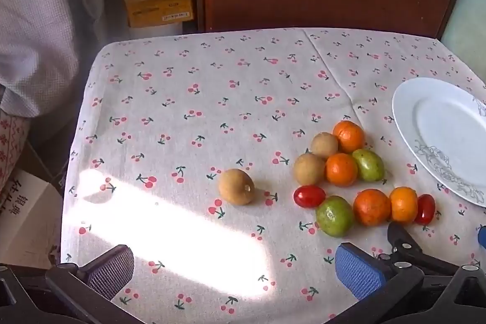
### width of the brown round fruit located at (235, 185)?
2.8 centimeters.

